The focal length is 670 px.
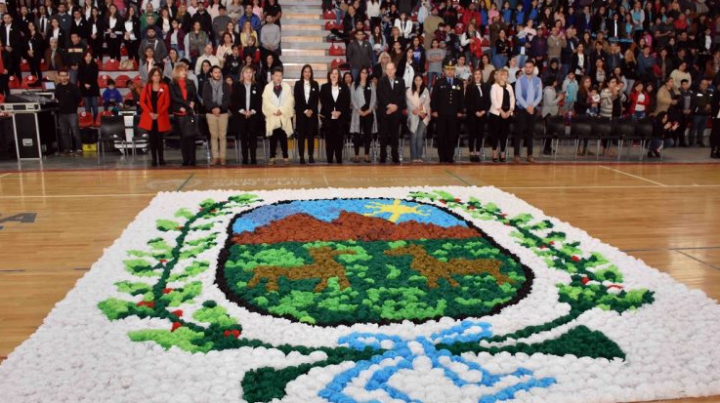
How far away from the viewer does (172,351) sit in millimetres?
3370

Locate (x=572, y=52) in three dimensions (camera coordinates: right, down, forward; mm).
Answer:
(4505, -3161, 14139)

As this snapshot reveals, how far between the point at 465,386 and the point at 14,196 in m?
6.47

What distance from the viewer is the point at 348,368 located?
10.4 ft

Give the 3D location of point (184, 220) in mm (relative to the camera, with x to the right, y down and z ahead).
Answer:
(-1644, 174, 6245)

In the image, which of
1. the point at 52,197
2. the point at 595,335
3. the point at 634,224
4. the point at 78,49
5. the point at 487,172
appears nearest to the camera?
the point at 595,335

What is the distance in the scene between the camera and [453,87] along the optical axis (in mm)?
10221

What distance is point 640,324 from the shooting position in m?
3.74

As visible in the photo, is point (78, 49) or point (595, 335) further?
point (78, 49)

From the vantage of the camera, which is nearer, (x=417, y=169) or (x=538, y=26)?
(x=417, y=169)

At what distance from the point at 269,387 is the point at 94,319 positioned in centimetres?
138

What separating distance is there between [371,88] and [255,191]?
358 cm

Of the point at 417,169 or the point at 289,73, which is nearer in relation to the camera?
the point at 417,169

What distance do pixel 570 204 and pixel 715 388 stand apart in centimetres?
424

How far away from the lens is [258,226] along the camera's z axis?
19.5 feet

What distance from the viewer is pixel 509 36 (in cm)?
1486

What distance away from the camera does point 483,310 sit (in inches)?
156

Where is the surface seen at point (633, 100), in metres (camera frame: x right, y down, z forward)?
(5.09, -1.87, 12.45)

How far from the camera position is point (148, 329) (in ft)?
12.0

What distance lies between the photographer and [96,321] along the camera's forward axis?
3.76m

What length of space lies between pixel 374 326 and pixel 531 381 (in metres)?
0.97

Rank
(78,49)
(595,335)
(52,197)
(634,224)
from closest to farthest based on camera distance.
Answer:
(595,335), (634,224), (52,197), (78,49)

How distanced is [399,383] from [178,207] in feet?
14.1
